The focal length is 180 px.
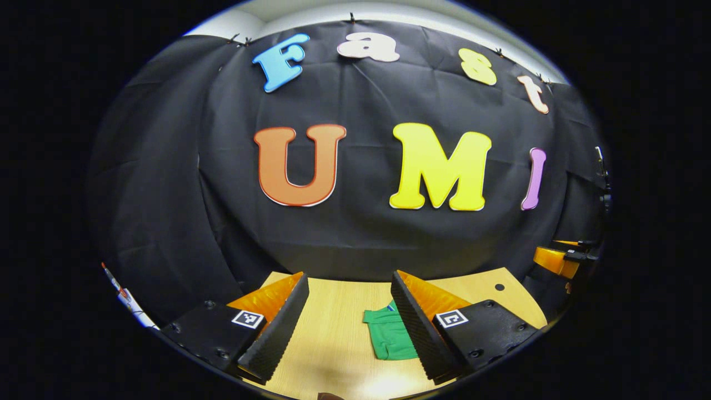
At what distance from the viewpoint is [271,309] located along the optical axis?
0.078m

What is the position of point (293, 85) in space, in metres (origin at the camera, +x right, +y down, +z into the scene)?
(-0.187, -0.423, 0.424)

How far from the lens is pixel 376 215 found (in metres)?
0.495

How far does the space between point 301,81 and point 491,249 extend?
94.6 centimetres

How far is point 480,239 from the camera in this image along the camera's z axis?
19.45 inches

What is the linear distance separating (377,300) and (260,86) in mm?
914

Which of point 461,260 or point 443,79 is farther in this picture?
point 461,260

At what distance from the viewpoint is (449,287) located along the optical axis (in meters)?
0.517

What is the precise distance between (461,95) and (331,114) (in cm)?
42.7

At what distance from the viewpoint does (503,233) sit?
0.484 metres

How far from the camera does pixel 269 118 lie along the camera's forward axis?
44.4 centimetres

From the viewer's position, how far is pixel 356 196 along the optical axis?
18.63 inches

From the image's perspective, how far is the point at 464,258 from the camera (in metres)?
0.521

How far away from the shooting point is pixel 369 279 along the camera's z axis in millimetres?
558

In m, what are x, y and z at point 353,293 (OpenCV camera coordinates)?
(0.002, 0.351, 0.534)

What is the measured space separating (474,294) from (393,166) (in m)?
0.599

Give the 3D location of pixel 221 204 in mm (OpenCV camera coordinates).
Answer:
(-446, 7, 490)

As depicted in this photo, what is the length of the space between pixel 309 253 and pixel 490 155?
0.695 metres

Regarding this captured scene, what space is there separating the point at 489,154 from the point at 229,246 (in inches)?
39.35
